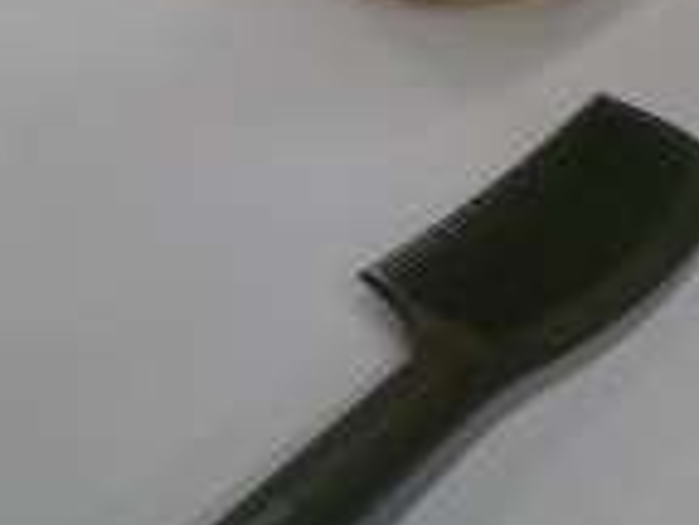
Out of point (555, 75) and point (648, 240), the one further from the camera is point (555, 75).
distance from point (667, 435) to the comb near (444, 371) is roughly 53mm
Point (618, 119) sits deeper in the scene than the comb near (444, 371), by 69mm.
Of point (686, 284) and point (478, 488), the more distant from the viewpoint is point (686, 284).
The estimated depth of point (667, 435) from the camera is 240mm.
